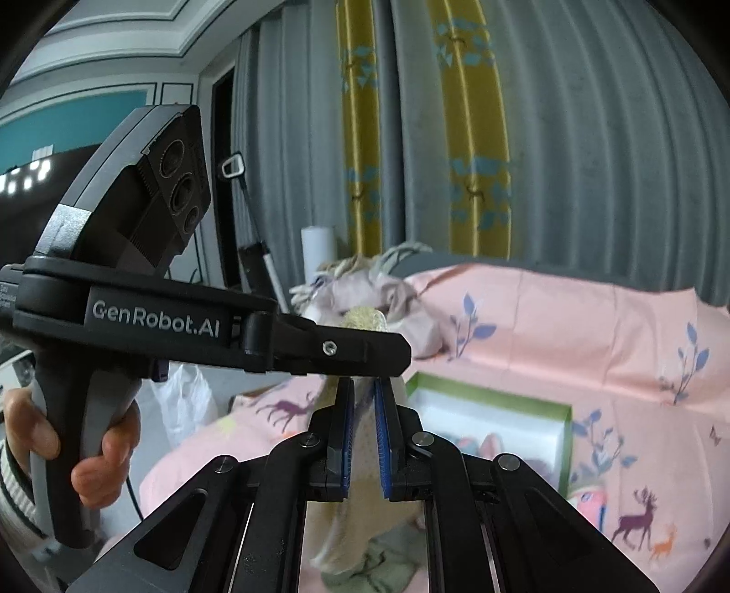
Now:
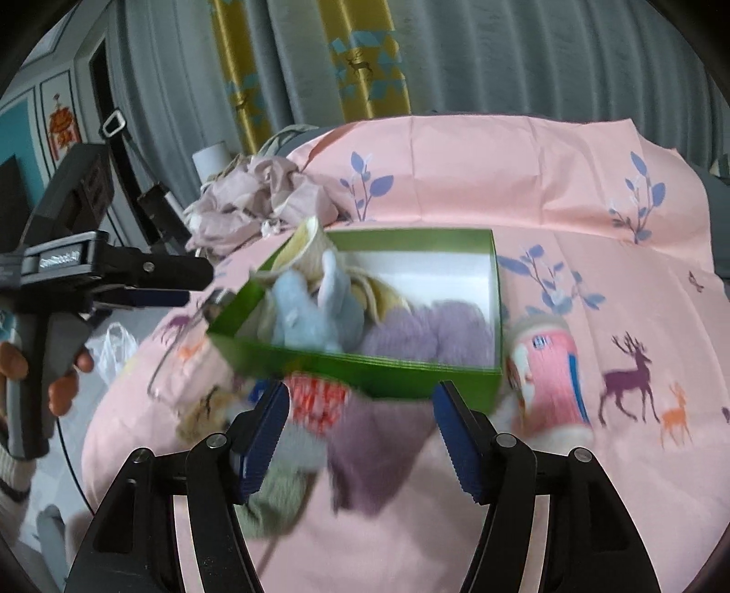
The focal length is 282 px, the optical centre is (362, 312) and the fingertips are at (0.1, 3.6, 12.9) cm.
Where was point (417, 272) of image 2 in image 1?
[503, 424]
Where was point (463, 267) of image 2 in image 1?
[541, 428]
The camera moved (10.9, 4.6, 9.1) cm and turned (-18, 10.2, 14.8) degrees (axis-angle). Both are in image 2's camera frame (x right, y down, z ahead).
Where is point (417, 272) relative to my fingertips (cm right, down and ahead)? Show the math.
Match in image 1: (503, 424)
Lens distortion: too large to triangulate
Depth by eye ≈ 35.5 cm
Right of the camera ≈ 7.1 cm
Down from the camera ≈ -5.1 cm
Offset = (right, down, depth) − fingertips = (7.1, -5.1, 35.5) − (0.1, 3.6, 12.9) = (7.0, -8.7, 22.6) cm
Is that point where the fingertips would close? no
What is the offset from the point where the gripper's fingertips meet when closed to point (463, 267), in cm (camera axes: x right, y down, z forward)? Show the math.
Match in image 1: (541, 428)
Lens distortion: too large to triangulate
Depth by eye ≈ 32.8 cm
Right of the camera ≈ 12.5 cm
Down from the camera ≈ -5.5 cm
Offset = (right, down, depth) − fingertips = (12.5, -5.5, 32.8) − (0.1, 3.6, 12.9) = (12.4, -9.1, 19.9) cm
Is that point where the fingertips would close? no
